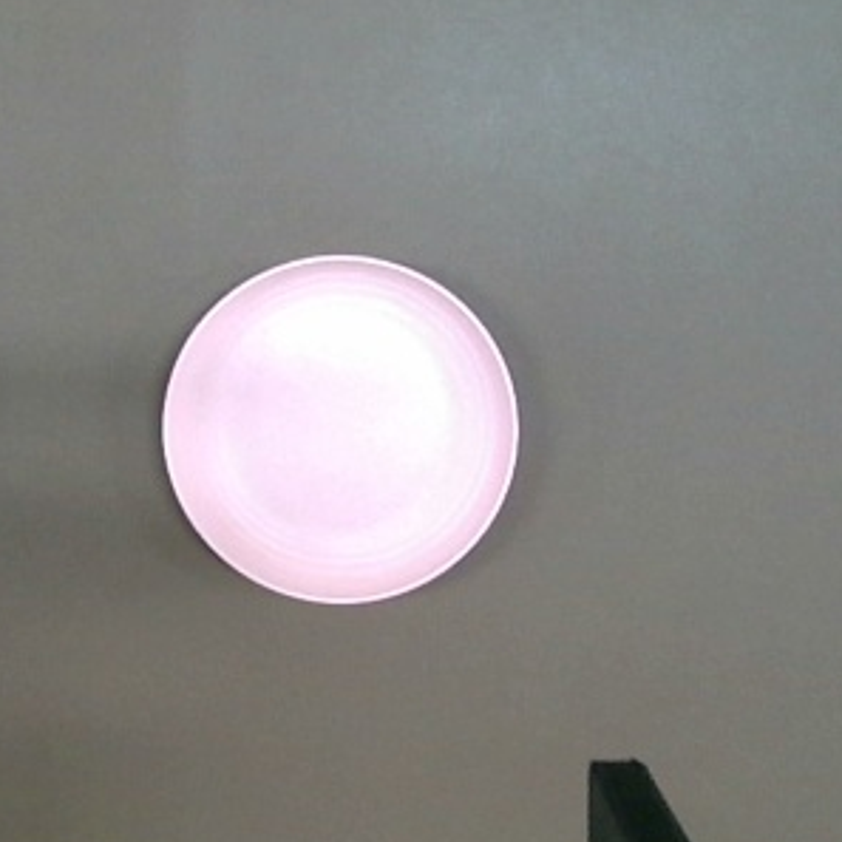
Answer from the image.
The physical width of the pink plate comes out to 7.7 inches.
